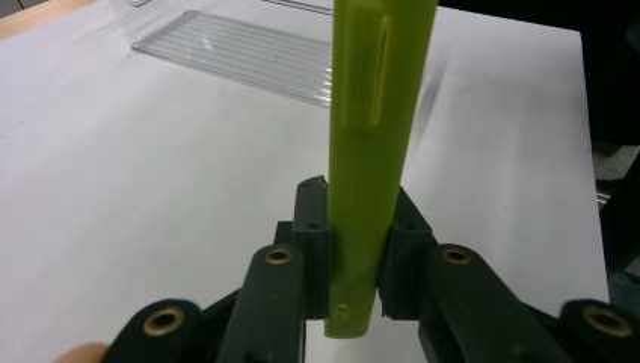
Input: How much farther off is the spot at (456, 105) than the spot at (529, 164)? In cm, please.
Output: 4.4 centimetres.
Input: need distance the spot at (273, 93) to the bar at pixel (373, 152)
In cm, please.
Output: 22.5 centimetres.
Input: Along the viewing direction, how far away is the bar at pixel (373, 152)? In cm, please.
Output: 6.8 centimetres.
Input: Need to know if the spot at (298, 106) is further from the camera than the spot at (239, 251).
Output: Yes.
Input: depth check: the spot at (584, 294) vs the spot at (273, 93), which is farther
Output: The spot at (273, 93).
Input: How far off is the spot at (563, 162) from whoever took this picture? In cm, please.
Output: 23.9 centimetres.
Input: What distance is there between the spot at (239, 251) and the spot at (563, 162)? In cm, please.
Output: 23.7 centimetres.
